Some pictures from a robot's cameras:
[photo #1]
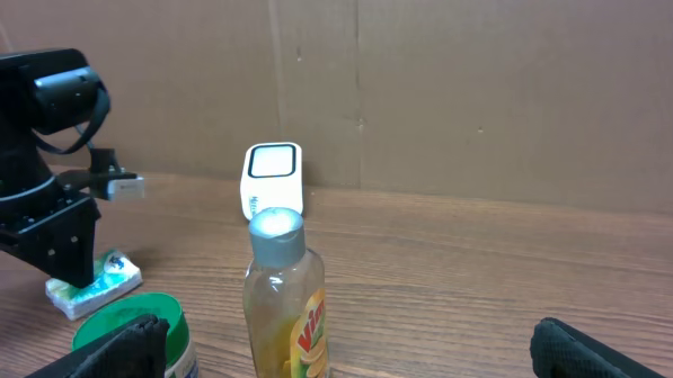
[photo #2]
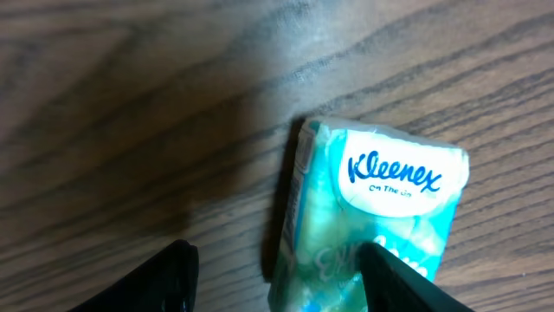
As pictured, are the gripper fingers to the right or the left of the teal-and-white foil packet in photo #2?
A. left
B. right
A
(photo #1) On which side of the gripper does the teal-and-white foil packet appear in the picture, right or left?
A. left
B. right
A
